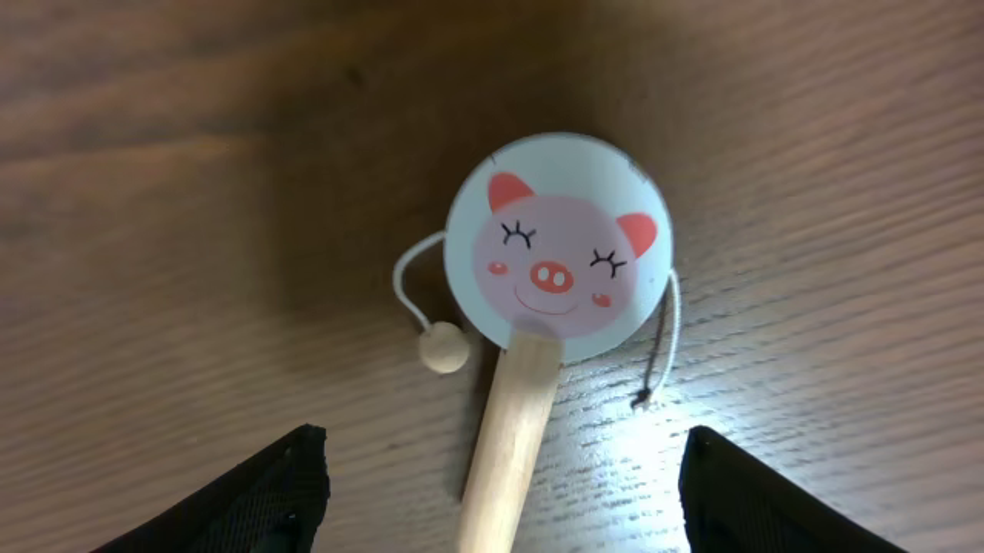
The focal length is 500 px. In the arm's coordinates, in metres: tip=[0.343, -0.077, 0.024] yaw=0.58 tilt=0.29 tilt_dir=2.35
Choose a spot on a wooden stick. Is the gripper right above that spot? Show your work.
Wooden stick: pixel (528, 369)
Where the gripper would land: (498, 405)
Gap right in the image: about 0.007 m
Gap up in the image: about 0.009 m
Image right, in the arm's axes = (cos(yaw), sin(yaw)) = (cos(0.58), sin(0.58)) = (0.836, 0.548)
Image up, in the arm's axes = (-sin(yaw), cos(yaw)) = (-0.548, 0.836)
Move = gap right * image right + gap up * image up = 0.007 * (0.836, 0.548) + 0.009 * (-0.548, 0.836) = (0.001, 0.011) m
Goal = tip + move = (0.343, -0.077) + (0.001, 0.011) = (0.344, -0.066) m
Distance to move = sqrt(0.001^2 + 0.011^2) = 0.011 m
Lined up (within 0.02 m)? 0.011 < 0.02, so yes
